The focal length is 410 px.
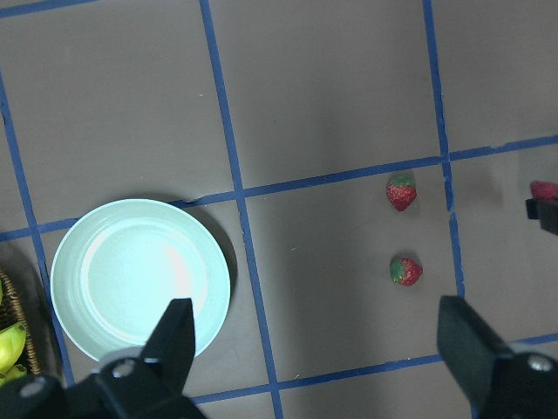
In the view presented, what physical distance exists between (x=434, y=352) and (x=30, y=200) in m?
0.488

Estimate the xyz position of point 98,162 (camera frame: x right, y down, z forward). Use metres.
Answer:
(-0.204, -0.049, 0.442)

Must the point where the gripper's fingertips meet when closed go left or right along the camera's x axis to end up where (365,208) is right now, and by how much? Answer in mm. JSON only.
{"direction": "right", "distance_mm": 78}

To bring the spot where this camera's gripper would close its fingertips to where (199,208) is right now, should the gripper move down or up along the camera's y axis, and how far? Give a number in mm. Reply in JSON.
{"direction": "up", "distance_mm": 38}

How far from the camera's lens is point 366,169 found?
0.450 m

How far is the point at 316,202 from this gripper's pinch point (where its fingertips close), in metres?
0.298

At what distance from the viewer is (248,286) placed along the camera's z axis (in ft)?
1.515

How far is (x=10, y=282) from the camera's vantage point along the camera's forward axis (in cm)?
41.9

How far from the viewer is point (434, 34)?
436 mm

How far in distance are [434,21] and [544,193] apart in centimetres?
21.1

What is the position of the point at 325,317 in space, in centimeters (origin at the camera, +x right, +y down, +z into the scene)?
(4.6, 12.6, 46.9)

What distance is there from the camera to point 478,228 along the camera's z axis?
463 mm

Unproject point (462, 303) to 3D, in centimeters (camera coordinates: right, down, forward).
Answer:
(5.9, 3.2, 13.6)

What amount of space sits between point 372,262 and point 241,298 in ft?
0.506

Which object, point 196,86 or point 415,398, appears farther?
point 415,398

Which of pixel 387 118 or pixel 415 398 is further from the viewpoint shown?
pixel 415 398

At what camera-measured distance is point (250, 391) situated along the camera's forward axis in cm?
47.8

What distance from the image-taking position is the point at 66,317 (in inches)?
17.18

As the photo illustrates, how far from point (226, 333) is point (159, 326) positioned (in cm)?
36.4

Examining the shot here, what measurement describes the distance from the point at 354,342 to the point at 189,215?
239 mm

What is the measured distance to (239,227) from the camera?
454 mm

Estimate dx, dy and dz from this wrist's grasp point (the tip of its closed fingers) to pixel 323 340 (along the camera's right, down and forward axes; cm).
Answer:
(3.2, 11.4, 31.3)

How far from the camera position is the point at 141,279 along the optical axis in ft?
1.481

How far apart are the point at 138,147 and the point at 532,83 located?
0.436m

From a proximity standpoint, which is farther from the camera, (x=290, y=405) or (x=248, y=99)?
(x=290, y=405)
